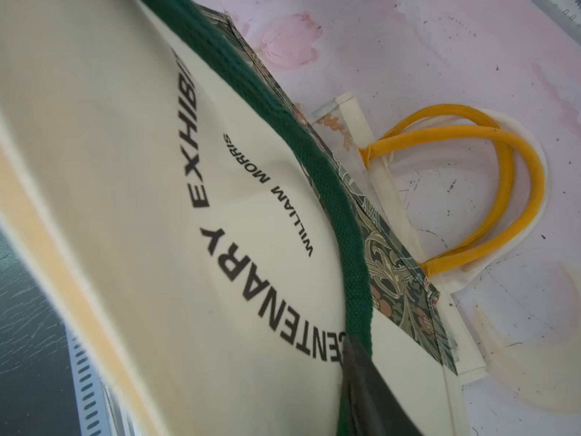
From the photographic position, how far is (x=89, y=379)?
34.7cm

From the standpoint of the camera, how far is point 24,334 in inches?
14.91

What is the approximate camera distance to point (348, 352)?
0.280 feet

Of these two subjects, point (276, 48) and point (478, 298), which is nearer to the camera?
point (478, 298)

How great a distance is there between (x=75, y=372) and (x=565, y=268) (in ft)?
2.106

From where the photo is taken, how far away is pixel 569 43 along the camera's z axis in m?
0.330

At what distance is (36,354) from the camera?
368mm

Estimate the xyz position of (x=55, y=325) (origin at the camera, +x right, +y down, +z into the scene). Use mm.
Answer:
(-352, 150, 374)

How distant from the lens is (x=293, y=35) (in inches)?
16.36

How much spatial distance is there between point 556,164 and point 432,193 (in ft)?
0.500

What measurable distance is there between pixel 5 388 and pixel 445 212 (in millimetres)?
660

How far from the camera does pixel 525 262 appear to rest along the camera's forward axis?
0.931 ft

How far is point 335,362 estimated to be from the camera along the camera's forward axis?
9.6cm

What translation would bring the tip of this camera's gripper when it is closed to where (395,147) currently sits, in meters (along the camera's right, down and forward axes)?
(0.131, -0.132, 0.208)

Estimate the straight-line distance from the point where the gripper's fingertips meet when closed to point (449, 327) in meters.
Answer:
0.250

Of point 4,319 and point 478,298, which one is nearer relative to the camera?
point 478,298

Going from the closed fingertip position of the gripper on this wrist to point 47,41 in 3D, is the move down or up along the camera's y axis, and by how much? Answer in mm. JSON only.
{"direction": "up", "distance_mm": 82}

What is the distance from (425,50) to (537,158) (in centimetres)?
21.6

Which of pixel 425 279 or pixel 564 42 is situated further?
pixel 564 42

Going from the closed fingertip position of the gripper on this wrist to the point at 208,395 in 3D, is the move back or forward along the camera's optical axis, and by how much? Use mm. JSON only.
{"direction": "back", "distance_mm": 37}

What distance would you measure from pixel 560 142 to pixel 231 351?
45.1 cm

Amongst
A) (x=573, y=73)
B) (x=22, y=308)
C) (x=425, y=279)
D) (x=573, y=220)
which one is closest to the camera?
(x=425, y=279)

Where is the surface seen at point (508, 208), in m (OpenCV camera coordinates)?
(0.262, -0.011, 0.287)

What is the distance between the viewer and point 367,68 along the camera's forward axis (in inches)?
14.83

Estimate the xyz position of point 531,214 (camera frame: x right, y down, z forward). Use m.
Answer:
(0.261, -0.004, 0.260)

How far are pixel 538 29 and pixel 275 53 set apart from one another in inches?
15.52

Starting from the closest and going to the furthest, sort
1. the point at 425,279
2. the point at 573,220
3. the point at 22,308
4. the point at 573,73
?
the point at 425,279, the point at 573,220, the point at 573,73, the point at 22,308
